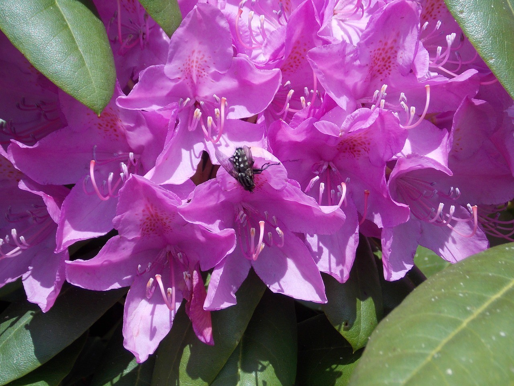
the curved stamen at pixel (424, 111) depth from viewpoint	21.8 cm
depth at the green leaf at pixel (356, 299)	23.3 cm
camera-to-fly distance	20.2 cm
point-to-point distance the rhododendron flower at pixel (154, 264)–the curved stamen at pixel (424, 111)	9.3 cm
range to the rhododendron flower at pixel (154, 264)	22.1 cm
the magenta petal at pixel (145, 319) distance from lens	21.5 cm
